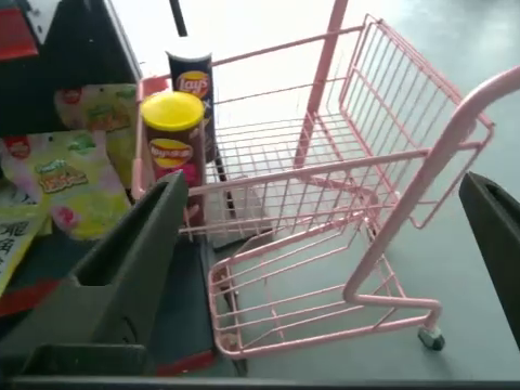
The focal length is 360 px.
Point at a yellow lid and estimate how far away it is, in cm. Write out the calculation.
Location: (171, 109)
Edges: (140, 111), (203, 111)
Size in the image = 203 − 140 = 63 px
True size ≈ 6.7 cm
Distance from the camera = focal length × true size ÷ size in the image = 360 × 6.7 ÷ 63 = 38.3 cm
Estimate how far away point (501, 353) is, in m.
1.021
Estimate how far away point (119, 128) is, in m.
0.685
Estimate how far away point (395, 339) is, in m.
1.053
